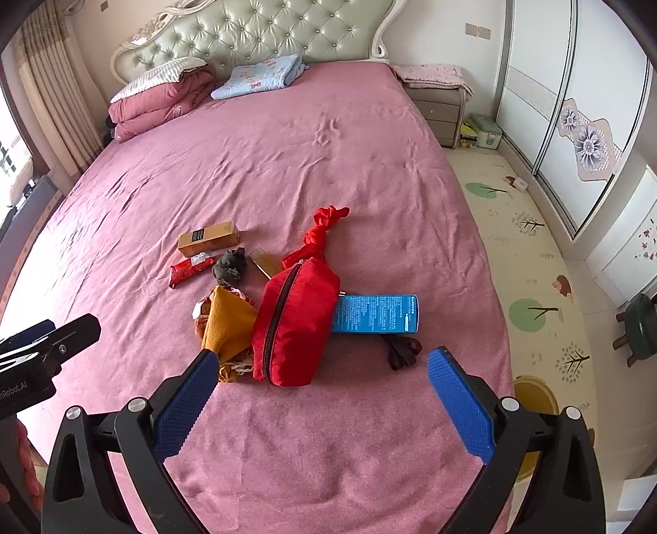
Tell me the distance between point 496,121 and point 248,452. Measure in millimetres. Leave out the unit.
2320
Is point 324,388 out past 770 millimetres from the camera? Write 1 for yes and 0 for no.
0
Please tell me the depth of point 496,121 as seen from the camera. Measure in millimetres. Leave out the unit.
1485
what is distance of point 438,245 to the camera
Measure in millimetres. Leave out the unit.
444
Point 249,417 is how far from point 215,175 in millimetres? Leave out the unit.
610
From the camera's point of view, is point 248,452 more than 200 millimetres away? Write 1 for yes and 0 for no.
1
